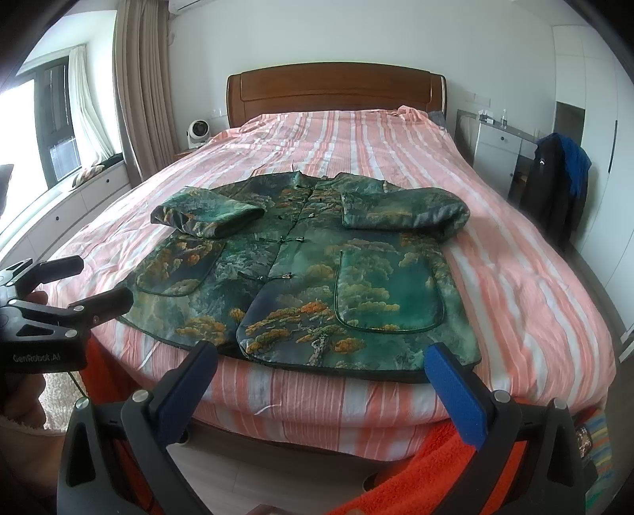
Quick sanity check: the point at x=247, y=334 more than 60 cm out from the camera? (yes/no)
no

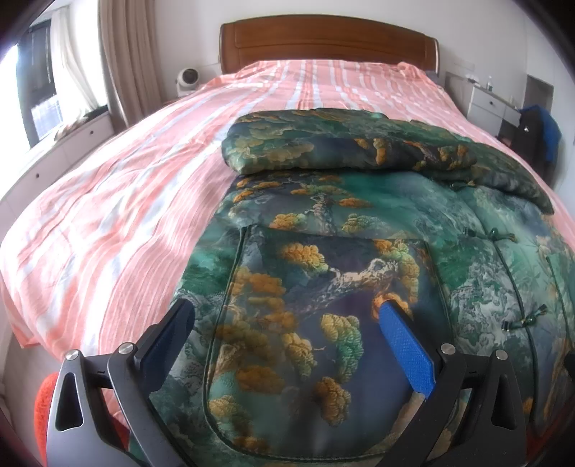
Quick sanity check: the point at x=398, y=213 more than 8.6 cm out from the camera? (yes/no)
yes

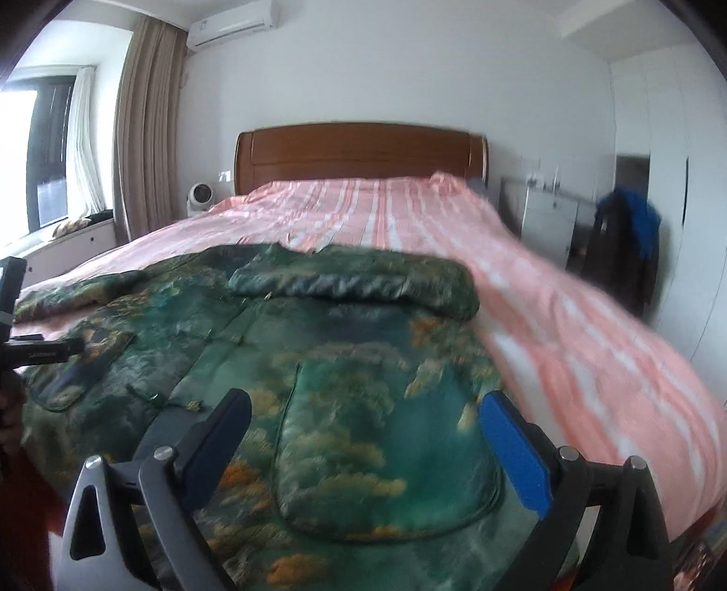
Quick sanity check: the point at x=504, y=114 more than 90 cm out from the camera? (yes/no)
yes

